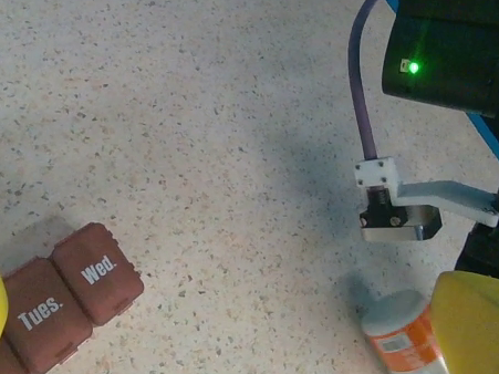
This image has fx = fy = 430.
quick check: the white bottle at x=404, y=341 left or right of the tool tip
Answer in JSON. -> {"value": "right"}
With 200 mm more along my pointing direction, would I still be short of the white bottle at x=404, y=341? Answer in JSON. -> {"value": false}
